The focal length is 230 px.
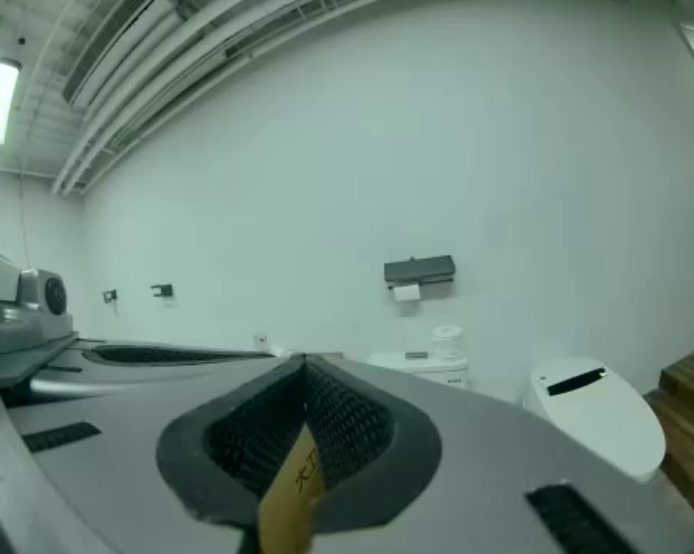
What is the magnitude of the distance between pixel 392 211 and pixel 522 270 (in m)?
0.62

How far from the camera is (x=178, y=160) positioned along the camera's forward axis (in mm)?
1285

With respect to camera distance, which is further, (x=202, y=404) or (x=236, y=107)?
(x=236, y=107)

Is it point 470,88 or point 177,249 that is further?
point 177,249

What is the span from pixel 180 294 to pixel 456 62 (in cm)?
218.0

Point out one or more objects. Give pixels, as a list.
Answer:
- small yellow printed slip (288,505)

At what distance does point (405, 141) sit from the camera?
94.7 cm

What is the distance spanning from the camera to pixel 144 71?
2.440 ft

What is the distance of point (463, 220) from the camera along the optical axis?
3.097 feet

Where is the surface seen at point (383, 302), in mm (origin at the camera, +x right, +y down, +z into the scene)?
(167, 118, 1084)

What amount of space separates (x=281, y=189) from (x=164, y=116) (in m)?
1.27

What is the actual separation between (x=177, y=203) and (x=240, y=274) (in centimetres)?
77.0

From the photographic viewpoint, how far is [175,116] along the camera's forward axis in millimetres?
1251

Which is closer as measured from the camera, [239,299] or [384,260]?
[384,260]

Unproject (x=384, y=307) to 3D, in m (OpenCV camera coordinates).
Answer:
(0.175, 0.139, 1.085)

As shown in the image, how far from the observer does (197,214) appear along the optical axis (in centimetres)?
129.0

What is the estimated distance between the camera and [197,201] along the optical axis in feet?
4.19

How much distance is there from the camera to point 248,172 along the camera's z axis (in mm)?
1157
